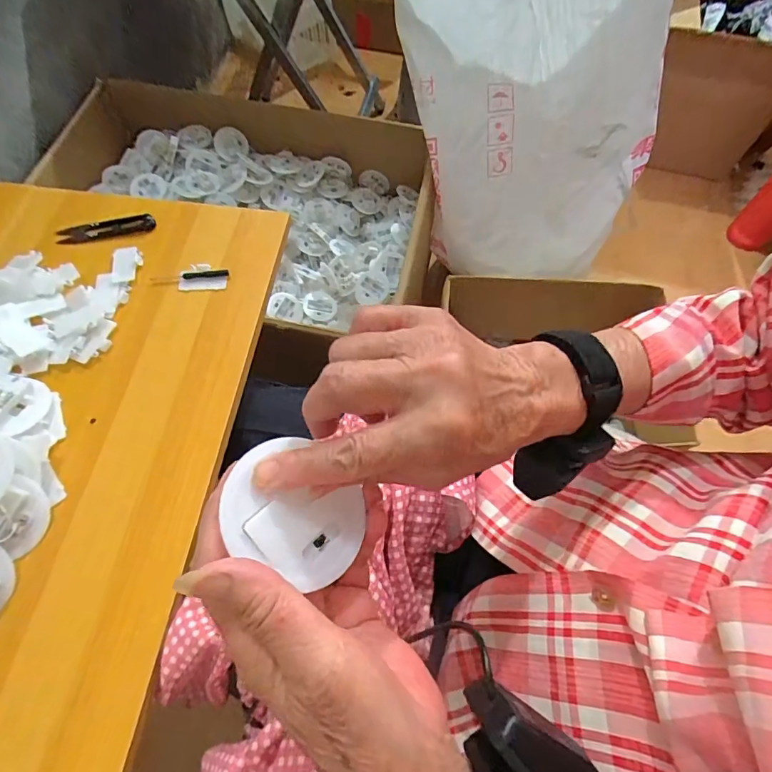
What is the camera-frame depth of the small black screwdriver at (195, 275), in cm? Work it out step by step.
Edge pixels: (151, 279), (230, 275)
Real size across the view ≈ 7.9 cm
Size in the image = √((230 − 151)² + (279 − 275)²) = 79 px
Focal length ≈ 460 px
Depth = focal length × real size / size in the image = 460 × 7.9 / 79 = 46.0 cm
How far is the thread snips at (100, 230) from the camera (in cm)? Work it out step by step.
Edge pixels: (57, 237), (155, 221)
Real size across the view ≈ 10.5 cm
Size in the image = √((155 − 57)² + (237 − 221)²) = 99 px
Depth = focal length × real size / size in the image = 460 × 10.5 / 99 = 48.8 cm
